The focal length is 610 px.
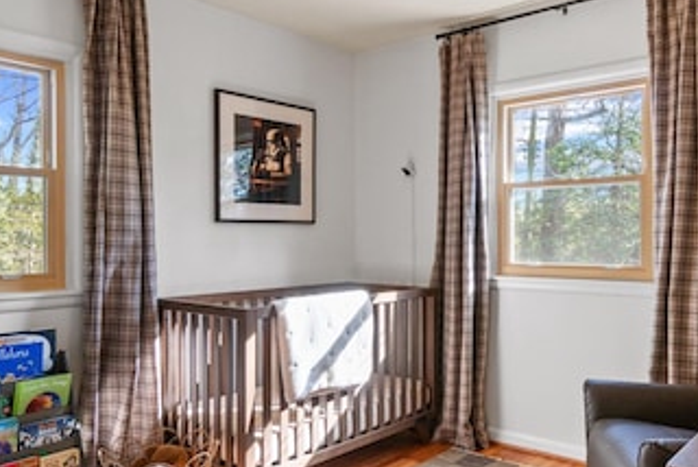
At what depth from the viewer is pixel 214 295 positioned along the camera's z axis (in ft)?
10.8

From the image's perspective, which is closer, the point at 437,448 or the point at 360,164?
the point at 437,448

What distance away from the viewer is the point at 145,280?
2.88 metres

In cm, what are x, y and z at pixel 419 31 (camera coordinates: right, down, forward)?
(45, -124, 365)

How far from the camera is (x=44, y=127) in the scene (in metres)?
2.84

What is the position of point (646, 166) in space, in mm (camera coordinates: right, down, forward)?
(1482, -331, 2851)

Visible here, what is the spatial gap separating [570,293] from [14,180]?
2646mm

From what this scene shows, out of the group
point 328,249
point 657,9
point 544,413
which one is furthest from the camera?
point 328,249

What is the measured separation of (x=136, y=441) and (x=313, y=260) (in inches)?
57.6

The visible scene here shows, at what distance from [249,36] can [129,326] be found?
5.69ft

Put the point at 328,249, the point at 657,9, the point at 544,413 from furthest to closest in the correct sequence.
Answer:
1. the point at 328,249
2. the point at 544,413
3. the point at 657,9

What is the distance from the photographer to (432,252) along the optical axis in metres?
3.66

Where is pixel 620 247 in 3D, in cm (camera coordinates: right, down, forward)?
(139, 7, 294)

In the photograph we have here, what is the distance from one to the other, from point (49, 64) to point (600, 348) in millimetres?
2908

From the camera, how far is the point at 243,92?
347cm

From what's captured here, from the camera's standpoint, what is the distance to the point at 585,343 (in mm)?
3001

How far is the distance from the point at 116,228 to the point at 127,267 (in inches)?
7.1

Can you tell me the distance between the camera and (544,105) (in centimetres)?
324

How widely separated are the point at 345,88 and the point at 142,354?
84.4 inches

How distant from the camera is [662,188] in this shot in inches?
103

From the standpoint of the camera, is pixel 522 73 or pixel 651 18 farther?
pixel 522 73

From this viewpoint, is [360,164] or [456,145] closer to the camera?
[456,145]

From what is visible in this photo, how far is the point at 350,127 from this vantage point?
410 centimetres
